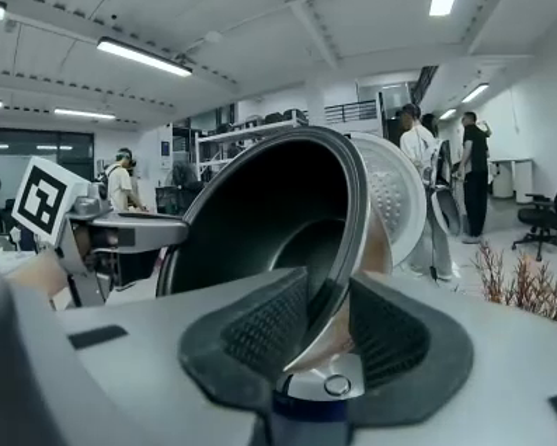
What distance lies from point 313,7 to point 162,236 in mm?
2524

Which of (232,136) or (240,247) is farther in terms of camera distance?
(232,136)

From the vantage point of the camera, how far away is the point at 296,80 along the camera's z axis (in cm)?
289.3

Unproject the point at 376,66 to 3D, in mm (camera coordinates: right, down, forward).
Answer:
(1357, -2250, 2283)

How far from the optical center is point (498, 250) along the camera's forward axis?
1667mm

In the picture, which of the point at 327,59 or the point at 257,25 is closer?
the point at 257,25

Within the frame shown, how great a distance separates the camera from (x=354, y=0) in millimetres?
1261

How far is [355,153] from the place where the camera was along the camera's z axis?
0.396ft

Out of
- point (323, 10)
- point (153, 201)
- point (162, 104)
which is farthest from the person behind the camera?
point (153, 201)

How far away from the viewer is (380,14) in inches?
55.09

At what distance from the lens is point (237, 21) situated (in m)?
1.698

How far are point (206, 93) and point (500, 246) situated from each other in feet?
17.788

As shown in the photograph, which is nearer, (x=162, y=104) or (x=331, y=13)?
(x=331, y=13)

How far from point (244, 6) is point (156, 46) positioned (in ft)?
4.463

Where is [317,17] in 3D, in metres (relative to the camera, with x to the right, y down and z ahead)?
(0.307, -2.200, 1.590)

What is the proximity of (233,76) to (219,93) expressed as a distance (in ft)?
2.411

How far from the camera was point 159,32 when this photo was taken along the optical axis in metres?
1.766

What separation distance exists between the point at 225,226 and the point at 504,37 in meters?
3.873

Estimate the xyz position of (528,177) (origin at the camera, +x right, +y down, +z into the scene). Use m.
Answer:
(3.809, -0.442, 1.827)

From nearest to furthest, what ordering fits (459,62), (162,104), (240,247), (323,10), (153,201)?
(240,247) → (323,10) → (459,62) → (162,104) → (153,201)

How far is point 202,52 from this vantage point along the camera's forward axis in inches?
90.62

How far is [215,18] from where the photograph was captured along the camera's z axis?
1633 mm

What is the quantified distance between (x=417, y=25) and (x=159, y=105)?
514.3cm
